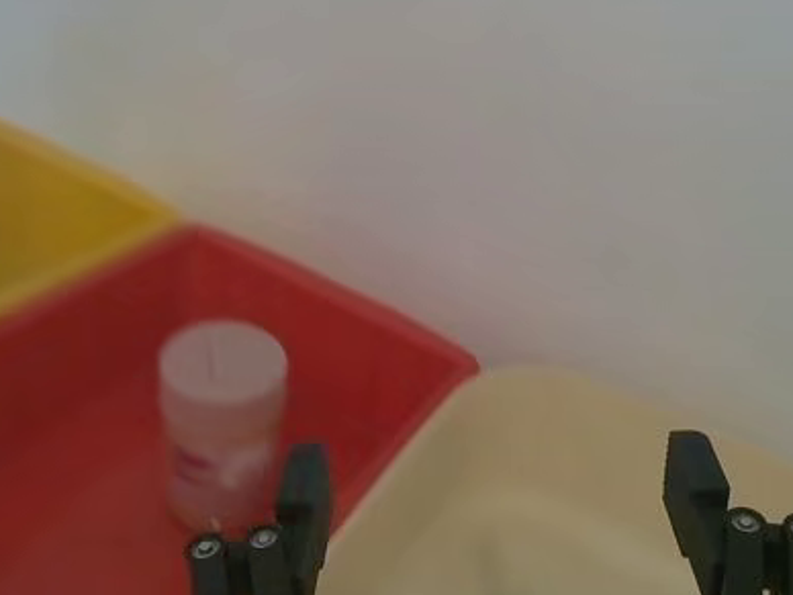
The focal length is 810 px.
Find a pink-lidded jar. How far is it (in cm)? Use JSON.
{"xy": [221, 367], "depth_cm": 31.6}
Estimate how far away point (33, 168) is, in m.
0.451
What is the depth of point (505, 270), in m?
0.439
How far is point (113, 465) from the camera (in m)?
0.354
